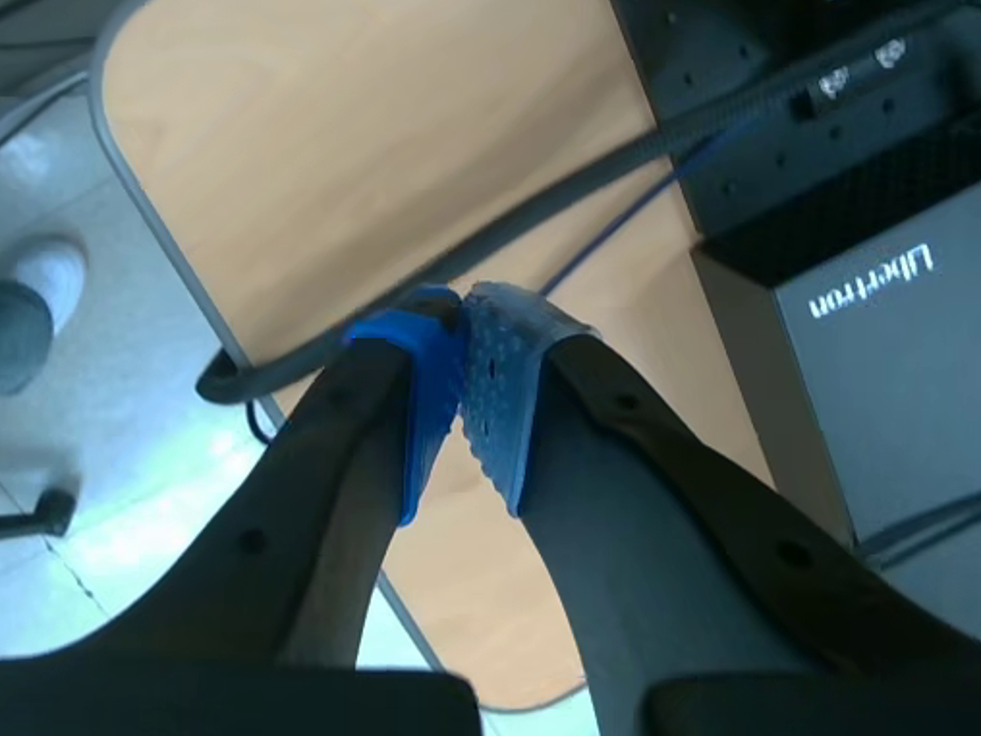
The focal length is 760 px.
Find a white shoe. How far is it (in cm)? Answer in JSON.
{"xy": [49, 265], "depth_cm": 103.3}
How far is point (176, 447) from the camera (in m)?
1.163
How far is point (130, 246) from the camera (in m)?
1.076
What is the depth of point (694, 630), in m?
0.070
